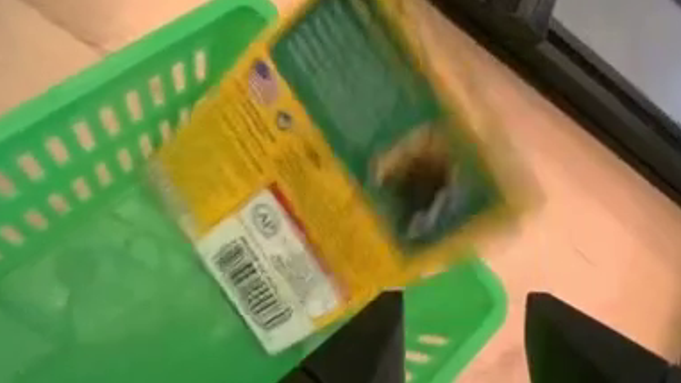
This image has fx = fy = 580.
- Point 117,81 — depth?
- 14.6 cm.
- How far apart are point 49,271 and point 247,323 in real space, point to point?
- 5.9 cm.
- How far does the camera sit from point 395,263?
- 14.6 cm.
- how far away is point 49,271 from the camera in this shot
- 18.1 cm.
